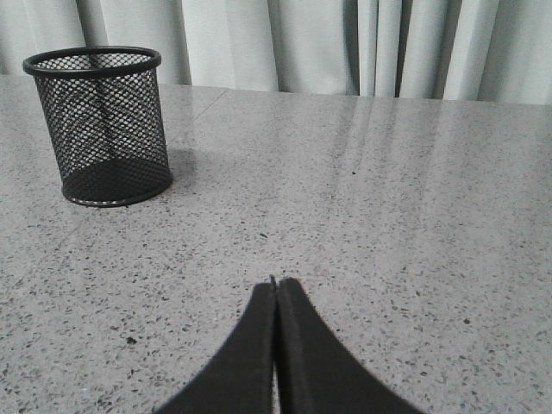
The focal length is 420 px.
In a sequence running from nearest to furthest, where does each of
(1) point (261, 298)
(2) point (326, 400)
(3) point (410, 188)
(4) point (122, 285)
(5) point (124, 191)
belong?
(2) point (326, 400) → (1) point (261, 298) → (4) point (122, 285) → (5) point (124, 191) → (3) point (410, 188)

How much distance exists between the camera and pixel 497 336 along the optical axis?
0.20m

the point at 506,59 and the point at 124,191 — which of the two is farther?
the point at 506,59

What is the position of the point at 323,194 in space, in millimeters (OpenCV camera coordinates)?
(34, -3, 324)

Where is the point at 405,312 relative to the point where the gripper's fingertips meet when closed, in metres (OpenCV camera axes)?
(0.063, 0.026, 0.096)

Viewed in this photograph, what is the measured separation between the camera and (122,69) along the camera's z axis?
0.860ft

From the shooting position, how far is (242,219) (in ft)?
0.95

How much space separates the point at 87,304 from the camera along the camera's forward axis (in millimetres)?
216

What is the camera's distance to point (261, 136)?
0.43 m

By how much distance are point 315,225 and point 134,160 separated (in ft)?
0.44

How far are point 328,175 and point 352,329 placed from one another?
0.560 feet

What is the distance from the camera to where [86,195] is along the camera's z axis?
0.983ft

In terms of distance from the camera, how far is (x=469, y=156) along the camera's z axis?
0.39m

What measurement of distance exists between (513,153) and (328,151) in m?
0.17

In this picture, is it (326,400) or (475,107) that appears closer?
(326,400)

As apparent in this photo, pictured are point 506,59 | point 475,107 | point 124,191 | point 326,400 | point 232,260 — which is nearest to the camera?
point 326,400

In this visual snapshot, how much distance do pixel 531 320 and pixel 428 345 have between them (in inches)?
2.30

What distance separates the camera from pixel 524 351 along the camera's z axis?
19.3 cm

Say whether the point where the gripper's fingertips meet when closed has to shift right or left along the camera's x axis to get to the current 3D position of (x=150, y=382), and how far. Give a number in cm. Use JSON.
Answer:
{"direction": "left", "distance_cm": 5.4}

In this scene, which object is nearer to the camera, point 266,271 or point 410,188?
point 266,271

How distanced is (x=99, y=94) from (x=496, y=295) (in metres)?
0.26

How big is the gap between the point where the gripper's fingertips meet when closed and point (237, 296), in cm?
10.9

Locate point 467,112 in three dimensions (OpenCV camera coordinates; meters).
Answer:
(0.224, -0.102, 0.505)

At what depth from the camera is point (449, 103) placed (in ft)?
1.76

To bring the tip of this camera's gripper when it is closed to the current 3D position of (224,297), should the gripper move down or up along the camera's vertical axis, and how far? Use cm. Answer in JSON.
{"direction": "down", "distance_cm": 2.0}

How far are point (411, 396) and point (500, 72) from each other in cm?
53.1

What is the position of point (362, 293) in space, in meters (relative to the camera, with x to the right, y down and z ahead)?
(0.044, 0.051, 0.226)
